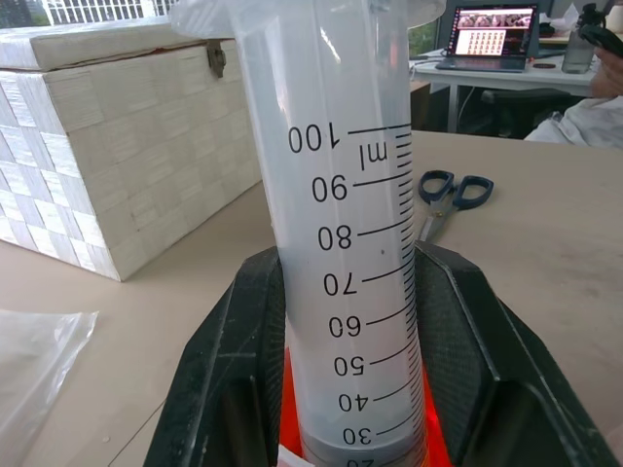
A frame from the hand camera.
- extra depth of the spot at column 204, row 174 over the spot at column 534, row 275: 3.0 inches
- distance the spot at column 405, row 249 to the spot at column 31, row 68: 10.0 inches
- syringe barrel visible: true
